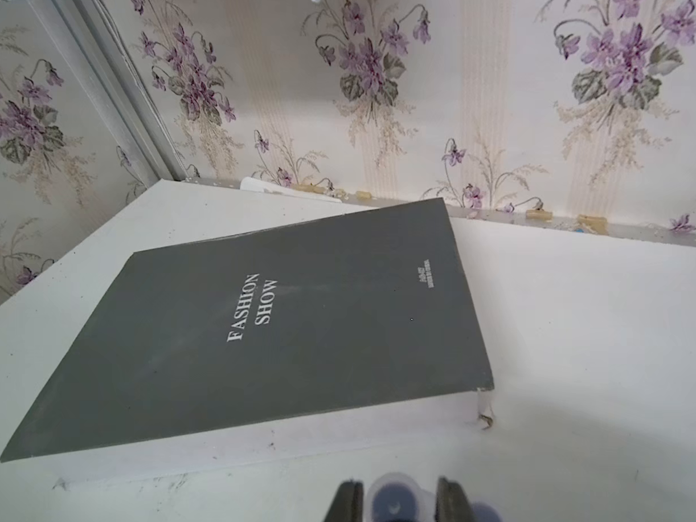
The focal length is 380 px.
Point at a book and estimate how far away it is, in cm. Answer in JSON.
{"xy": [293, 339], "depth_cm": 23.5}
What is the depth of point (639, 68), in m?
0.284
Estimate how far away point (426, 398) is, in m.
0.198
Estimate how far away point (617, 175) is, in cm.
33.3
